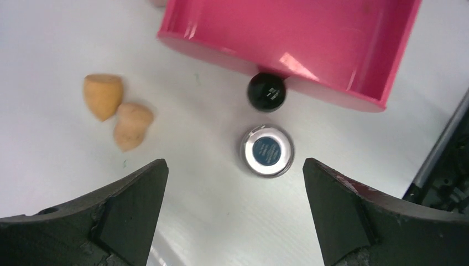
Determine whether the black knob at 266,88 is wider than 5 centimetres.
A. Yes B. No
B
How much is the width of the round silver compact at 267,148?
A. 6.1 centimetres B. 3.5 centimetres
A
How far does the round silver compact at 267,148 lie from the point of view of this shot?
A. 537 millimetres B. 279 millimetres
B
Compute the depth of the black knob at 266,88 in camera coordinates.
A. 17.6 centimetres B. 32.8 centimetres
A
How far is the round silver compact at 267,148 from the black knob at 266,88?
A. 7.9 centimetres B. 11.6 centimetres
B
